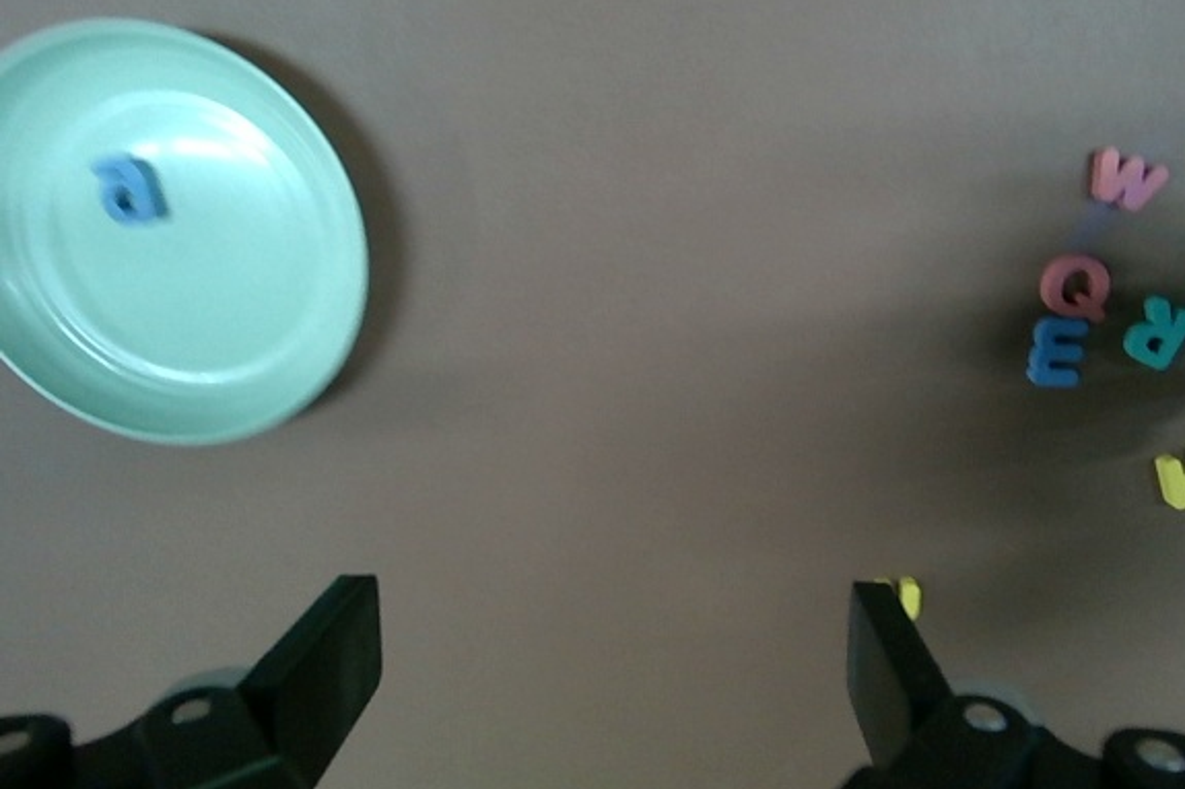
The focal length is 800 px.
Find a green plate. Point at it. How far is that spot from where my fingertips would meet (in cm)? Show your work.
Where the fingertips would meet: at (615, 619), depth ≈ 16.4 cm
Green plate: at (186, 237), depth ≈ 39.1 cm
Forward = object depth - fingertip depth = 39.1 - 16.4 = 22.7 cm
Right of the fingertips ≈ -22.6 cm
Down from the fingertips ≈ -10.2 cm
Straight-line distance = √(forward² + right² + down²) = √(22.7² + (-22.6)² + (-10.2)²) = 33.6 cm
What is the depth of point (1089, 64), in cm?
38.5
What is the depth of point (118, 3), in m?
0.367
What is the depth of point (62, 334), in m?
0.397
